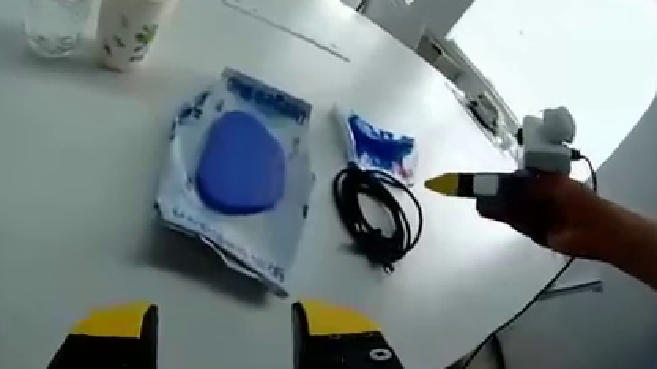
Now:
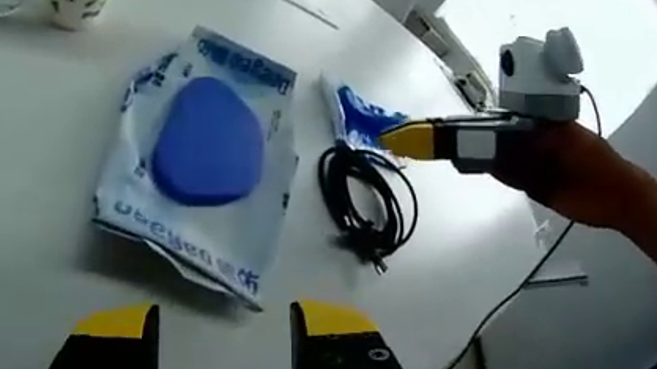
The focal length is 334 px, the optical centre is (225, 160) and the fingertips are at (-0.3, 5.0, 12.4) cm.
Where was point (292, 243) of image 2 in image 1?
[311, 245]
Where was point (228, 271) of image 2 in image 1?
[260, 265]
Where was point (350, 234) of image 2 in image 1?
[361, 240]
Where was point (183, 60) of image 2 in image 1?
[216, 97]
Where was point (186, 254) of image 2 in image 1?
[229, 249]
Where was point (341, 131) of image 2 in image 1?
[352, 155]
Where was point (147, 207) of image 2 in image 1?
[196, 213]
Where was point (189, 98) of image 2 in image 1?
[223, 128]
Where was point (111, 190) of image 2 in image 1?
[168, 199]
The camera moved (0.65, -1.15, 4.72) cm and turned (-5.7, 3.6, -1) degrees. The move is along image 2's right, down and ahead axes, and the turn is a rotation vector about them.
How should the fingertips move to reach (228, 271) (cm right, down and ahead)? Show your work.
In image 1: (260, 265)
Lens distortion: small
Corrected for the turn = (260, 265) rotated by (5.7, -3.6, 1) degrees = (237, 229)
Disparity in y = 229 - 271 = -42 px
Pixels from centre = 229 - 160 = 69 px
Depth = (focal length * move down - pixels from centre * move ahead) / disparity = (334 * (-1.15) - 69 * 4.72) / (-42) = (-384.1 - 325.68) / (-42) = -709.78 / (-42) = 16.9 cm
Right of the camera: about 0.1 cm
Down from the camera: about 5.9 cm
From the fingertips = (right, down, depth) - fingertips = (0.1, 5.9, 16.9) - (-0.3, 5.0, 12.4) = (0.4, 0.9, 4.5) cm
If I closed now, would that point be between the fingertips? no
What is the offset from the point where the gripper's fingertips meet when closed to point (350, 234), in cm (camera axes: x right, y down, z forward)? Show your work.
In image 1: (361, 240)
Lens distortion: too large to triangulate
Depth by eye: about 24.1 cm
Right of the camera: about 9.6 cm
Down from the camera: about 5.7 cm
From the fingertips = (right, down, depth) - fingertips = (9.6, 5.7, 24.1) - (-0.3, 5.0, 12.4) = (9.9, 0.7, 11.7) cm
If I closed now, would that point be between the fingertips? no
